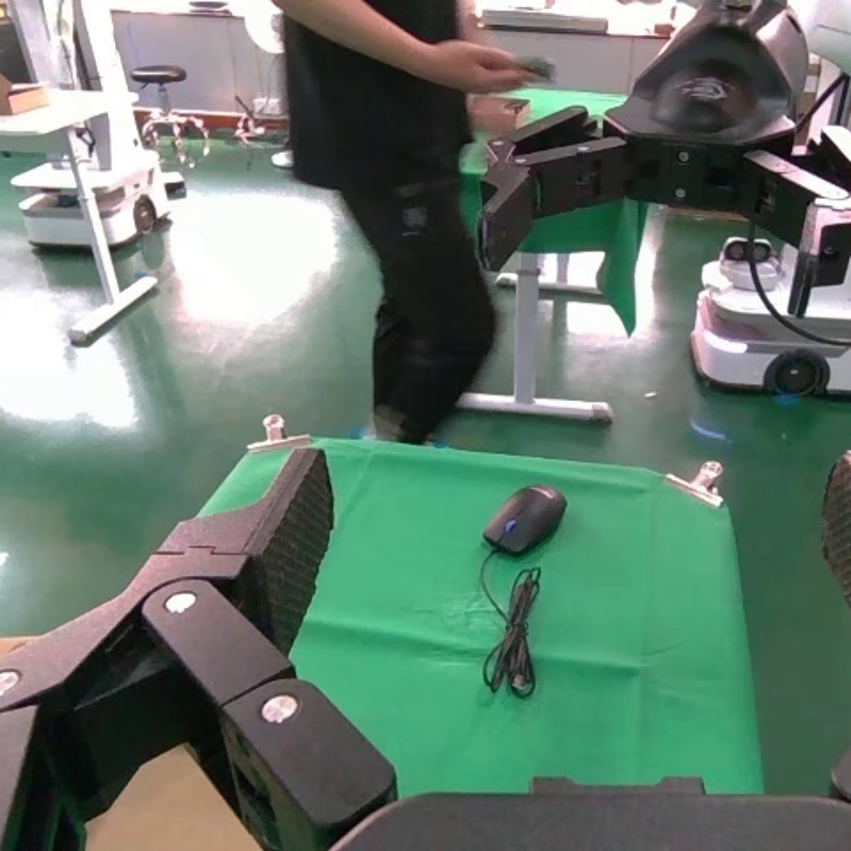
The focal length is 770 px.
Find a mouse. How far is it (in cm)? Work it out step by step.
Location: (523, 520)
Edge pixels: (502, 552), (553, 488)
Apparent span = sqrt((553 - 502)^2 + (552 - 488)^2) = 82 px
True span: about 9.4 cm
Distance from the camera = focal length * true span / apparent span = 770 * 9.4 / 82 = 88.3 cm
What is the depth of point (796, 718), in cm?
151.6
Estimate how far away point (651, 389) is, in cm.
256.7
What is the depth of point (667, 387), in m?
2.584
